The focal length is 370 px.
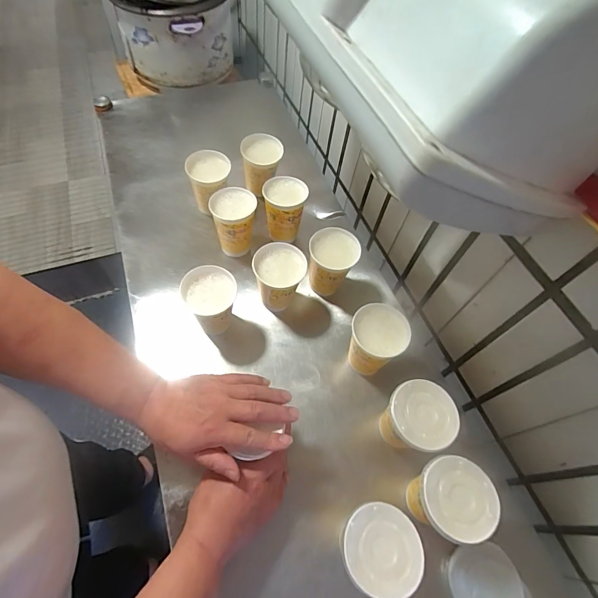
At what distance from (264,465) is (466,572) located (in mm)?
267

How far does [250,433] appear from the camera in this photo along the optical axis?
397 millimetres

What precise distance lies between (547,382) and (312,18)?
1.537 ft

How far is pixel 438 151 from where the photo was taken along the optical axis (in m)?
0.20

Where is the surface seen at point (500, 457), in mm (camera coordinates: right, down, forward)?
(299, 235, 594)

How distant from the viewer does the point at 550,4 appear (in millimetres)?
184

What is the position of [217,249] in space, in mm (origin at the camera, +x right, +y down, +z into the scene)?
(-151, -92, 666)

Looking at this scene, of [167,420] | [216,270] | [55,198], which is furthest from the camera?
[55,198]

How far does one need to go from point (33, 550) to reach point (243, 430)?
0.19 m

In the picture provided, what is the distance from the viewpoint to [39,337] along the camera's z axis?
33.6cm

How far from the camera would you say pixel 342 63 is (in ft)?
0.81

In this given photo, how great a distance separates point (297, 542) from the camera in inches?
18.88

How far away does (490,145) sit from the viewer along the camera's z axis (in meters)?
0.24

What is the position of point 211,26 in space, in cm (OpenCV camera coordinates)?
(-21.4, -66.0, 84.5)

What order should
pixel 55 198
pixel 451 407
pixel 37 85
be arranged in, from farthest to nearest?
pixel 37 85
pixel 55 198
pixel 451 407

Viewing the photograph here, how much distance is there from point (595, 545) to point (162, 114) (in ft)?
3.48

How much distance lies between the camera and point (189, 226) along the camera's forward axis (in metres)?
0.68

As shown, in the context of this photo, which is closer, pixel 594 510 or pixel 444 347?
pixel 594 510

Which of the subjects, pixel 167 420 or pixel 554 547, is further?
pixel 554 547

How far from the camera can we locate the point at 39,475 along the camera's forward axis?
30.3 cm

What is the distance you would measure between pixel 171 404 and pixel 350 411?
10.51 inches

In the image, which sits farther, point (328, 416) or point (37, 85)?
point (37, 85)

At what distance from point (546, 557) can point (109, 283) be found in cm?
136.1
